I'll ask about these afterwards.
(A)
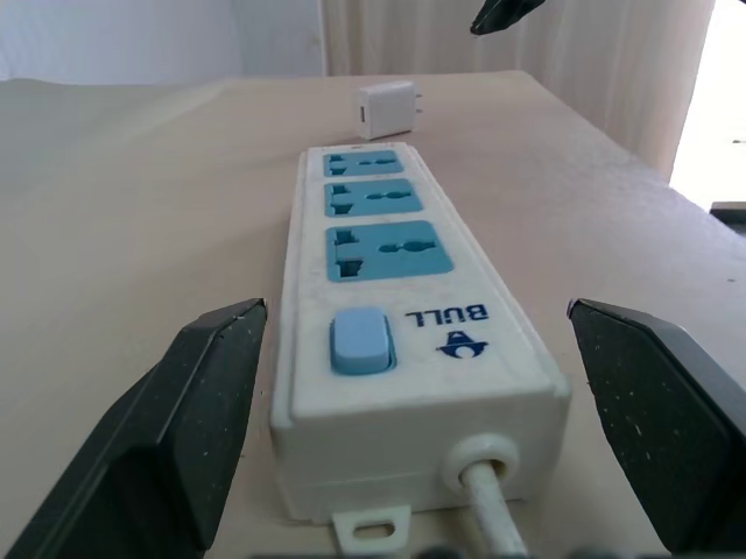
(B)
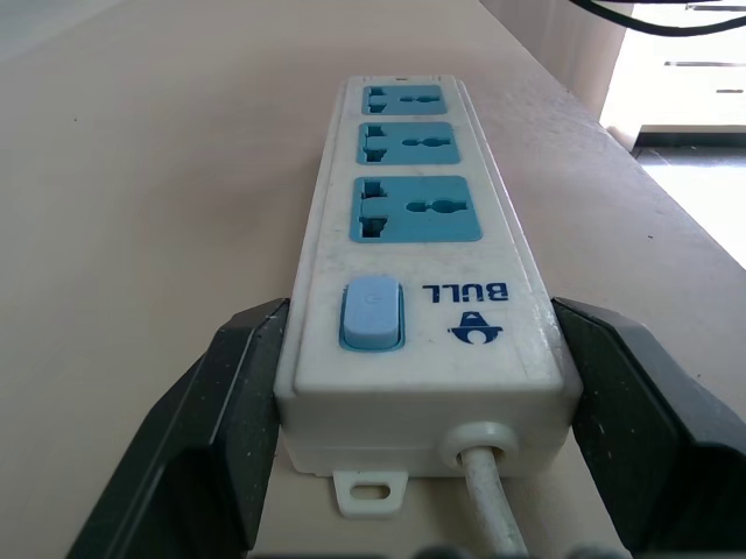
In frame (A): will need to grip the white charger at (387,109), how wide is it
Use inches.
Best guess: 2.0 inches.
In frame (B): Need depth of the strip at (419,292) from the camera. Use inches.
4.0 inches.
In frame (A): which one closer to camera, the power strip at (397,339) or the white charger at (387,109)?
The power strip is closer to the camera.
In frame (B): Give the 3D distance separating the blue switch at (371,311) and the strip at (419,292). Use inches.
Estimated: 0.5 inches.
